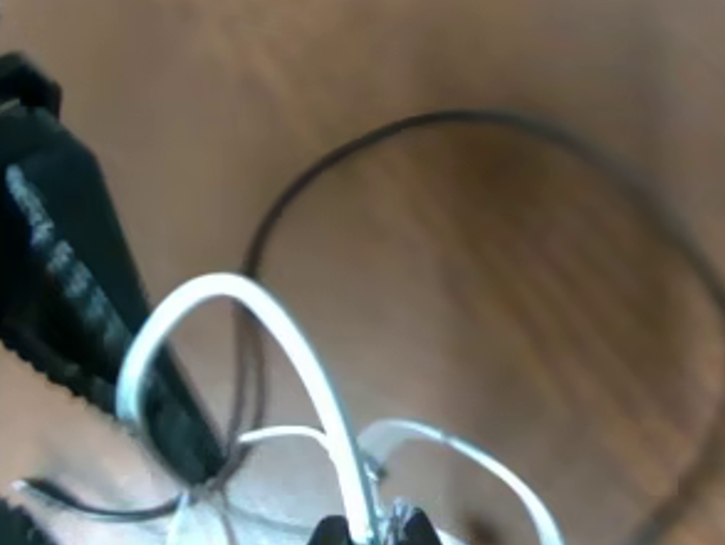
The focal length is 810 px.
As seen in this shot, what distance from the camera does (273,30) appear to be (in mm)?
485

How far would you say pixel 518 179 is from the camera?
1.362ft

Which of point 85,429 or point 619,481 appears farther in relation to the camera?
point 85,429

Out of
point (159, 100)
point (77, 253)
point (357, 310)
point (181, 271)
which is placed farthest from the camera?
point (159, 100)

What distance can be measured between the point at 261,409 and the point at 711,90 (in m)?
0.278

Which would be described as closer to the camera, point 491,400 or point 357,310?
point 491,400

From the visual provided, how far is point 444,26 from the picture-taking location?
0.458 m

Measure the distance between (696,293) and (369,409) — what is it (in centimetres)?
16.3

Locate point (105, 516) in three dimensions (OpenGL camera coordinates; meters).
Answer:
(-0.133, -0.126, -0.409)

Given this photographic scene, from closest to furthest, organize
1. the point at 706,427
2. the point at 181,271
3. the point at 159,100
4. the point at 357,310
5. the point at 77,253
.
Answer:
the point at 77,253 < the point at 706,427 < the point at 357,310 < the point at 181,271 < the point at 159,100

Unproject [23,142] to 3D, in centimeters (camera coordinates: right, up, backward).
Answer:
(-7.5, 2.9, -17.8)

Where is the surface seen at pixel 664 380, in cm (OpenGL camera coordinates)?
(13.7, -4.9, -36.4)

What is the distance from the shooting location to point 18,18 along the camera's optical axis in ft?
1.784

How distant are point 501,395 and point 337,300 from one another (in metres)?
0.097

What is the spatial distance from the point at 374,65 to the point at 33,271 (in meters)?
0.313

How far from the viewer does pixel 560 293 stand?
1.279 feet

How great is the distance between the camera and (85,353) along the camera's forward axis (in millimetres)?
186

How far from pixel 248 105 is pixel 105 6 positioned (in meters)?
0.138

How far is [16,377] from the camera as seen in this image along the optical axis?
45.1cm

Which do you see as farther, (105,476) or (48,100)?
(105,476)

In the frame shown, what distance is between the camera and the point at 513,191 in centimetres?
41.3

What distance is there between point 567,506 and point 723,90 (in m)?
0.219

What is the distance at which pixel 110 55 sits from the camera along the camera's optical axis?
0.511m
